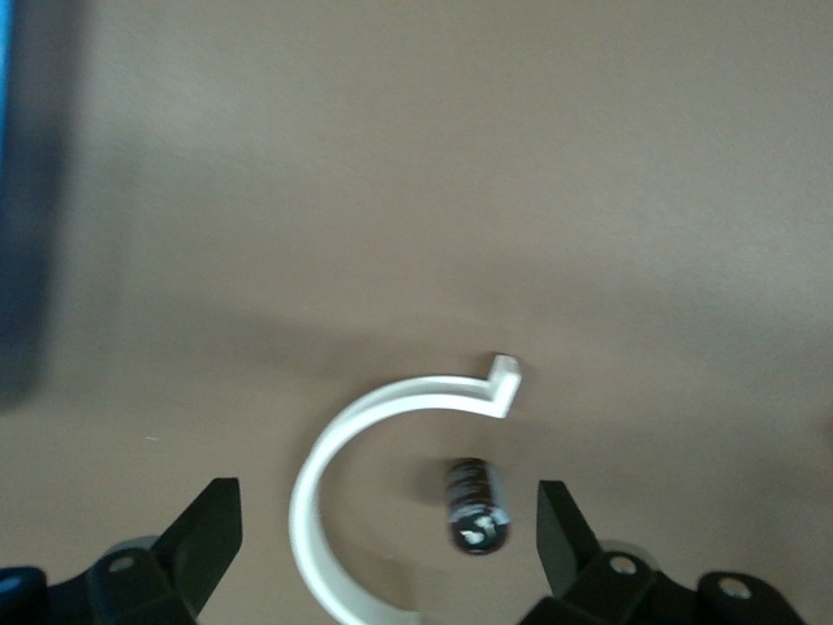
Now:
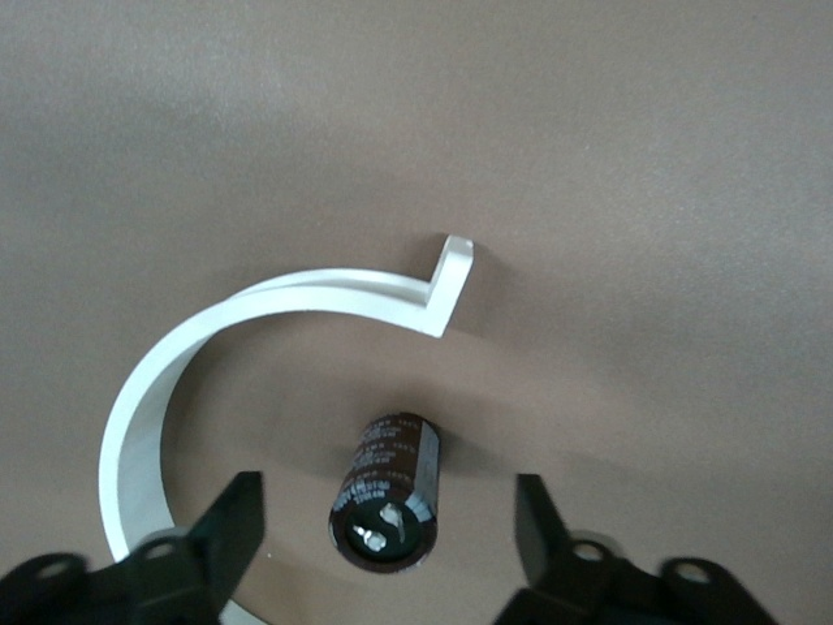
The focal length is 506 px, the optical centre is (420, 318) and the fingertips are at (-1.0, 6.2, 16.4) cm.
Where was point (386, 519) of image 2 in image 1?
[479, 524]
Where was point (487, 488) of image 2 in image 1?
[528, 499]
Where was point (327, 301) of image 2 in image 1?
[429, 402]
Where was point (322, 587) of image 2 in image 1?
[422, 574]
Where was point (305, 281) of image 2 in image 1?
[411, 389]
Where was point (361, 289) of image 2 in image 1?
[449, 393]
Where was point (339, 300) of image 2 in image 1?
[436, 401]
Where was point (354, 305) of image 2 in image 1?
[446, 403]
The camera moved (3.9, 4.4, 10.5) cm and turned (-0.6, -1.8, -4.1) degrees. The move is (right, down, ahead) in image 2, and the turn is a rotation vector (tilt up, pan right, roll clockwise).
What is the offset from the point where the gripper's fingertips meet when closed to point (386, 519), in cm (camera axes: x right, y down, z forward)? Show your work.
In image 1: (479, 524)
Lens distortion: small
Corrected for the turn = (479, 524) rotated by (0.6, 1.8, 4.1) degrees = (480, 523)
Disparity in x = 480 − 386 = 94 px
Pixels from centre = 480 − 420 = 60 px
Depth = (focal length × move right − pixels from centre × move ahead) ÷ disparity = (506 × 3.9 − 60 × 10.5) ÷ 94 = (1973.4 − 630) ÷ 94 = 1343.4 ÷ 94 = 14.3 cm
Right of the camera = (x − centre x) × depth ÷ focal length = (386 − 420) × 14.3 ÷ 506 = -1.0 cm
Down from the camera = (y − centre y) × depth ÷ focal length = (519 − 318) × 14.3 ÷ 506 = 5.7 cm
Offset = (right, down, depth) − fingertips = (-1.0, 5.7, 14.3) − (-1.0, 6.2, 16.4) = (0.0, -0.5, -2.1) cm
Between the fingers? yes
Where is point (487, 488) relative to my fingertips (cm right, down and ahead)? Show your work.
In image 1: (528, 499)
Lens distortion: small
Corrected for the turn = (528, 499) rotated by (0.6, 1.8, 4.1) degrees = (531, 502)
Disparity in x = 531 − 487 = 44 px
Pixels from centre = 531 − 420 = 111 px
Depth = (focal length × move right − pixels from centre × move ahead) ÷ disparity = (506 × 3.9 − 111 × 10.5) ÷ 44 = (1973.4 − 1165.5) ÷ 44 = 807.9 ÷ 44 = 18.4 cm
Right of the camera = (x − centre x) × depth ÷ focal length = (487 − 420) × 18.4 ÷ 506 = 2.4 cm
Down from the camera = (y − centre y) × depth ÷ focal length = (488 − 318) × 18.4 ÷ 506 = 6.2 cm
Offset = (right, down, depth) − fingertips = (2.4, 6.2, 18.4) − (-1.0, 6.2, 16.4) = (3.4, 0.0, 2.0) cm
Between the fingers? no
